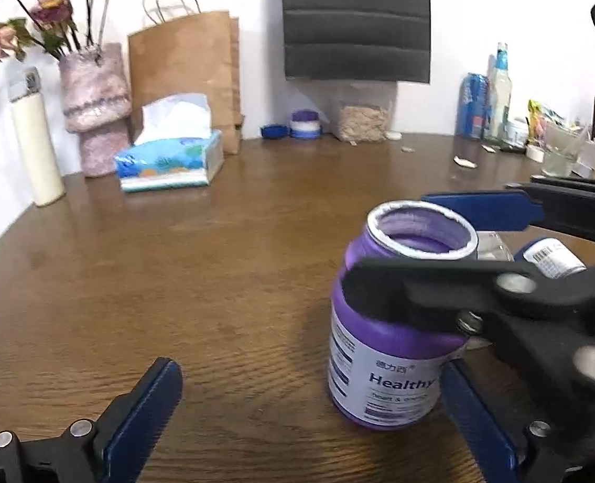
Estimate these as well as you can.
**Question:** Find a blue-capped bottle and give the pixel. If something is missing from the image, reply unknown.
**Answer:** (548,258)

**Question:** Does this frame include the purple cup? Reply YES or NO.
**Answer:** YES

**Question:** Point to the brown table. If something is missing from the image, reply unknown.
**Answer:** (218,271)

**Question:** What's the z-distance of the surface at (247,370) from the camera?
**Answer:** Somewhere near 6.9 inches.

